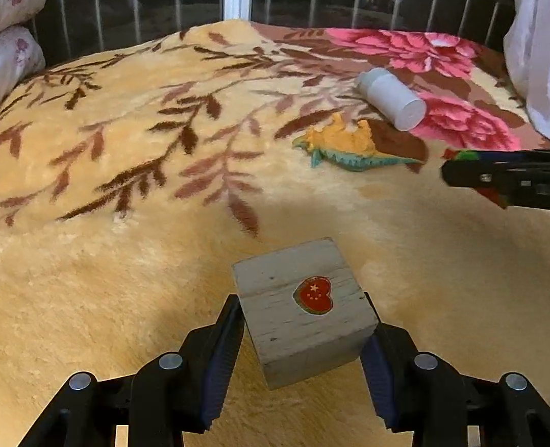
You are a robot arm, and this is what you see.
Can you tell how far the floral fleece blanket at (94, 213) is from the camera? (in cm) Format: JSON
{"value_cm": 22}
Need depth of the wooden block at (305, 312) from the camera. (in cm) Format: JSON
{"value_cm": 9}
Say how far the wooden block at (305, 312) is from the white plastic bottle at (392, 98). (in cm) Format: JSON
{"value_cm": 31}
Depth comparison between the white plastic bottle at (392, 98) and the point at (383, 212): which is farther? Format: JSON
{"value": "white plastic bottle at (392, 98)"}
If I'm looking through this camera, how far away is the point at (453, 147)? (in cm) Format: JSON
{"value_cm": 32}
depth check: the point at (400, 296) vs the point at (425, 24), which is farther
Format: JSON
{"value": "point at (425, 24)"}
If you measured from the camera, how much farther would the point at (500, 259) be than the point at (425, 325)? (in cm) Format: JSON
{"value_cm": 4}
What's the distance from my viewpoint to the point at (509, 226)? (in cm) Format: JSON
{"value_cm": 21}
